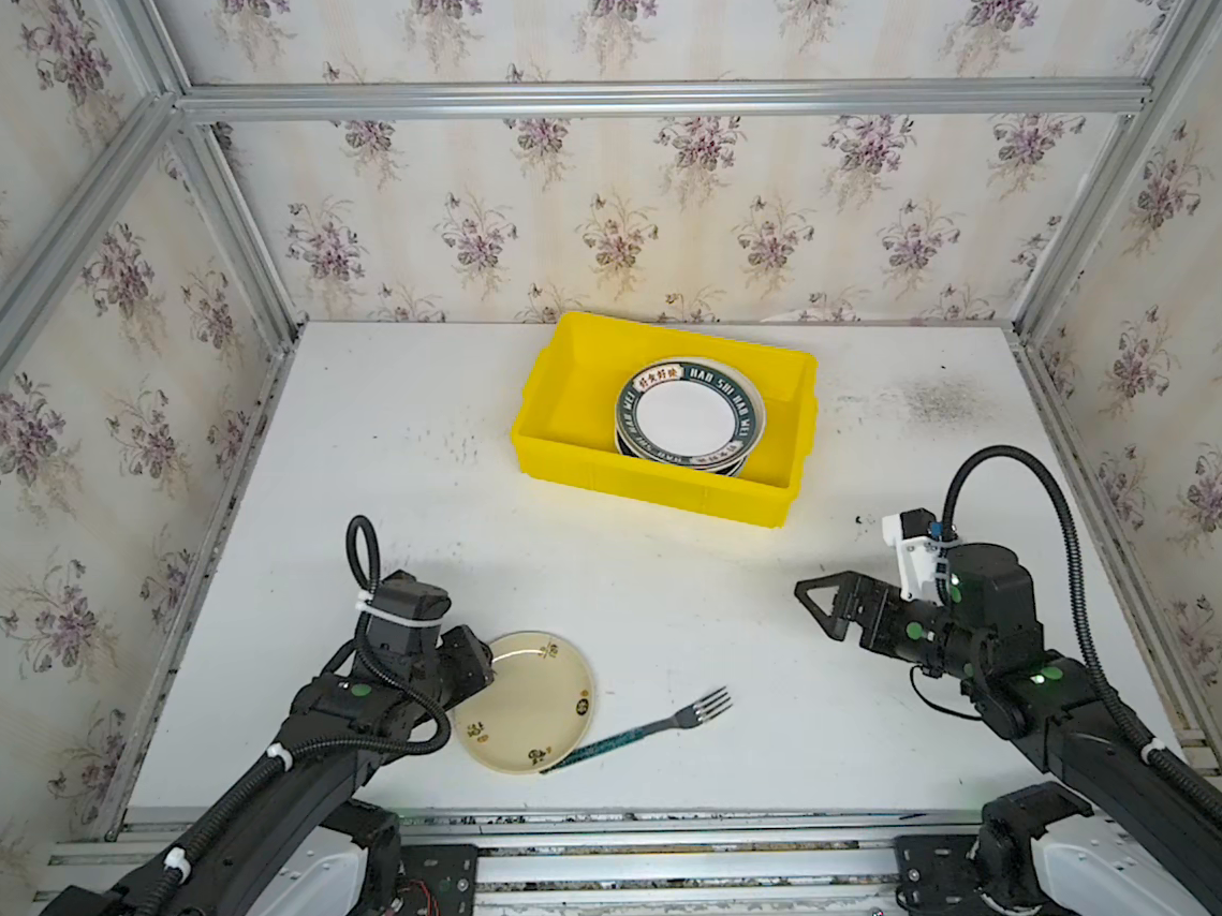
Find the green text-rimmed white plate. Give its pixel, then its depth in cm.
(708, 415), 105.1 cm
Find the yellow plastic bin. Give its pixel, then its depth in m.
(563, 430), 1.119 m
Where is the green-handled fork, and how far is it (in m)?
(716, 700), 0.847 m
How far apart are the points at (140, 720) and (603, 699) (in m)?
0.525
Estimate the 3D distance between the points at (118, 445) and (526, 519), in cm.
47.5
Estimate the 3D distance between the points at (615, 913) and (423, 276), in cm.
88.5
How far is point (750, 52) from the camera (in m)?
0.989
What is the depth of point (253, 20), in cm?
96.1
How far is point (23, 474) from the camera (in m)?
0.748
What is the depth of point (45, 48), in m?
0.771
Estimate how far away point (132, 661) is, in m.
0.897
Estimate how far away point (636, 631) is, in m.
0.909
